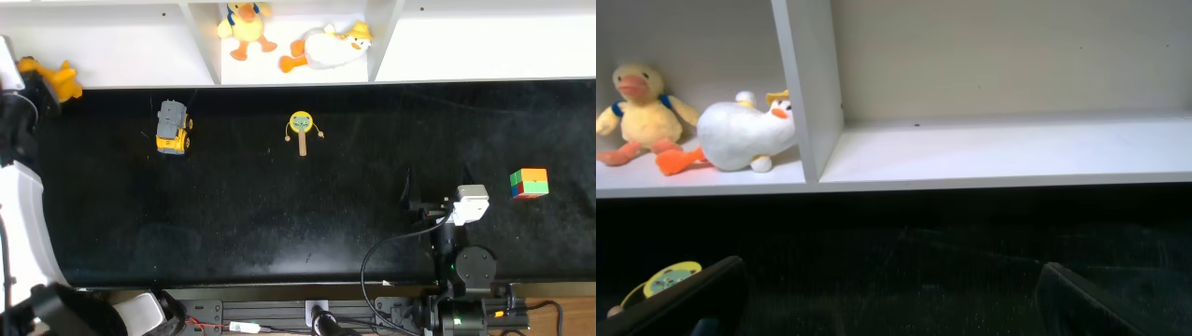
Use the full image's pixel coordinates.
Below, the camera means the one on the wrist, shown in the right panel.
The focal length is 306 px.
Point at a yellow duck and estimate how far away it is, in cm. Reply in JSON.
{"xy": [638, 106], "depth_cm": 38.2}
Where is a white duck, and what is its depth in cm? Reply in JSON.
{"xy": [741, 135], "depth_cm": 32.3}
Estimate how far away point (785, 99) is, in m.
0.34
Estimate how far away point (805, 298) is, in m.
0.31
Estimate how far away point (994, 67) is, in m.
0.42
